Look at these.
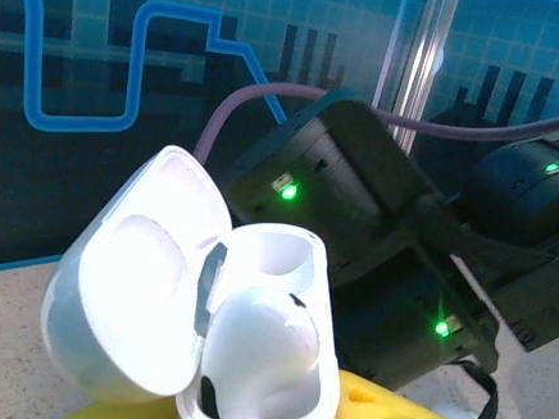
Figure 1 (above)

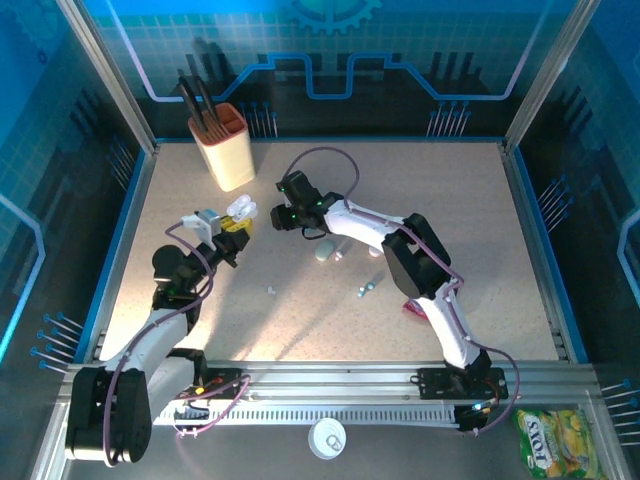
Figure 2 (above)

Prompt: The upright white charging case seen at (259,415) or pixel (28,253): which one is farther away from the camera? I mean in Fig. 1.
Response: Pixel (28,253)

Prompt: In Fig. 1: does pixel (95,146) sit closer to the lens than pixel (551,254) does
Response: No

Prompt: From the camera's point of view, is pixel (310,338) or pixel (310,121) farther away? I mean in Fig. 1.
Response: Pixel (310,121)

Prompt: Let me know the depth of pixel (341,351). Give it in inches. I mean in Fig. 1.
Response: 8.2 inches

